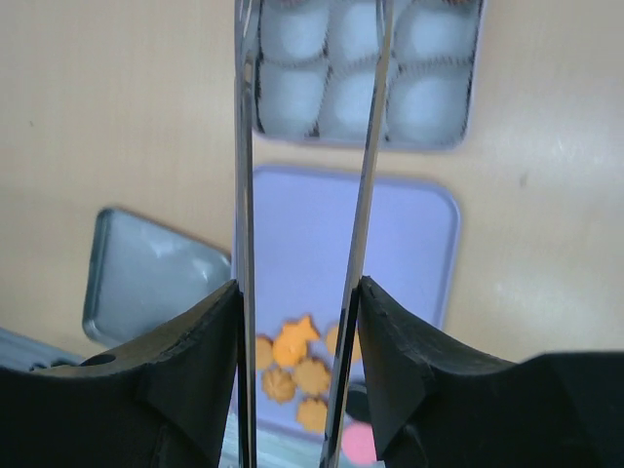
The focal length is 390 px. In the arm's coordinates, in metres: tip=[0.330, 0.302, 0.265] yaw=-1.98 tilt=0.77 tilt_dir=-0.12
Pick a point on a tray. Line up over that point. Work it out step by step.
Tray: at (304, 207)
Spot straight below the gripper: (374, 222)
Gap right in the image ≈ -0.069 m
Gap up in the image ≈ 0.014 m
Image right, in the arm's axes = (cos(yaw), sin(yaw)) = (cos(-1.98), sin(-1.98)) = (-0.398, -0.917)
Image up, in the arm's axes = (-sin(yaw), cos(yaw)) = (0.917, -0.398)
Move = gap right * image right + gap up * image up = -0.069 * (-0.398, -0.917) + 0.014 * (0.917, -0.398) = (0.040, 0.058) m
Target = tip + move = (0.330, 0.302) + (0.040, 0.058) = (0.370, 0.360) m
Distance to move = sqrt(0.040^2 + 0.058^2) = 0.070 m
Lined up to begin with (within 0.02 m)? 0.070 >= 0.02, so no
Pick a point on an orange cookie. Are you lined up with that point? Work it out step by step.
Orange cookie: at (310, 374)
Spot straight below the gripper: (374, 222)
Gap right in the image ≈ -0.065 m
Gap up in the image ≈ -0.164 m
Image right, in the arm's axes = (cos(yaw), sin(yaw)) = (cos(-1.98), sin(-1.98)) = (-0.398, -0.917)
Image up, in the arm's axes = (-sin(yaw), cos(yaw)) = (0.917, -0.398)
Move = gap right * image right + gap up * image up = -0.065 * (-0.398, -0.917) + (-0.164) * (0.917, -0.398) = (-0.125, 0.125) m
Target = tip + move = (0.330, 0.302) + (-0.125, 0.125) = (0.205, 0.427) m
Distance to move = sqrt((-0.125)^2 + 0.125^2) = 0.177 m
Lined up (within 0.02 m)? 0.177 >= 0.02, so no
